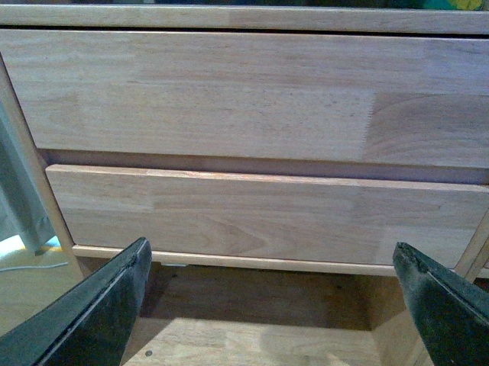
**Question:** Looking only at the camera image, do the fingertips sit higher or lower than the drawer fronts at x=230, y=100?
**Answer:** lower

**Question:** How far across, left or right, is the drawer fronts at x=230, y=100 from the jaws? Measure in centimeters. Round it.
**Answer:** 2 centimetres left

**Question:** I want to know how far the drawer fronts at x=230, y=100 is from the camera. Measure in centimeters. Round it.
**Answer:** 32 centimetres

